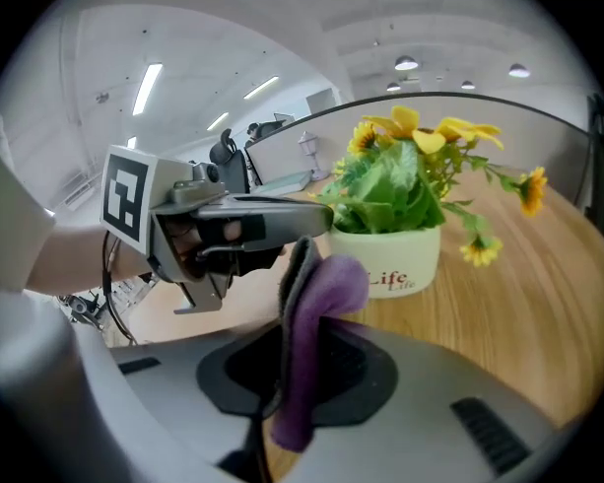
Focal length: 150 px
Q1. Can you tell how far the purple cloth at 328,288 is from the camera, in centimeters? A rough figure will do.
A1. 9 cm

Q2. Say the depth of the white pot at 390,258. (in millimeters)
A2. 114 mm

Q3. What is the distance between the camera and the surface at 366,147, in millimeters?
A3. 105 mm

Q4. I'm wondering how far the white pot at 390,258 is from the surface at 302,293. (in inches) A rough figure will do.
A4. 3 in

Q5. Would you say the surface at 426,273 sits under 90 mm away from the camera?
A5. no

